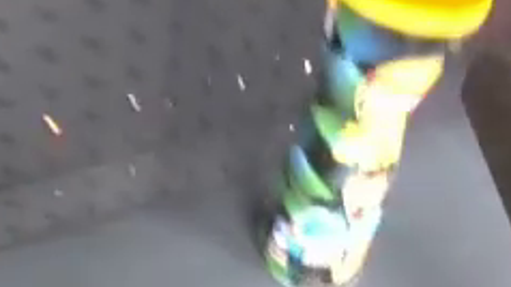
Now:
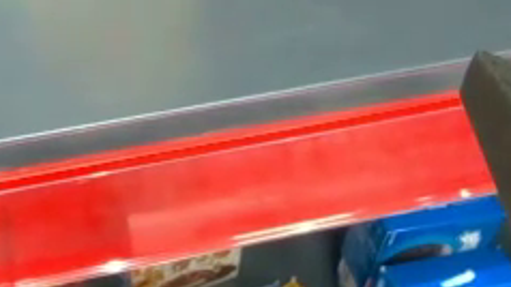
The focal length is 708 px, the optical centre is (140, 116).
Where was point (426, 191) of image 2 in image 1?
out of view
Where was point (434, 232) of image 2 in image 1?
out of view
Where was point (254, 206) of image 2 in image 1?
out of view
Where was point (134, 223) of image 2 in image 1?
out of view
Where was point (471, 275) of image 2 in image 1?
out of view
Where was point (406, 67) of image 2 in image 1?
out of view
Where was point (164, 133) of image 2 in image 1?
out of view
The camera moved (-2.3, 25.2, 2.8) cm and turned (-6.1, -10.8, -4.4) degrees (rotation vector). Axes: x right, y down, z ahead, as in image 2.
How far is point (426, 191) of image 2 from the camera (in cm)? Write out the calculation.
Same point in image 1: out of view, so can't triangulate
Depth ≈ 23.0 cm
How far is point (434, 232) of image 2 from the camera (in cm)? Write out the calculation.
Same point in image 1: out of view, so can't triangulate
Depth ≈ 50.8 cm
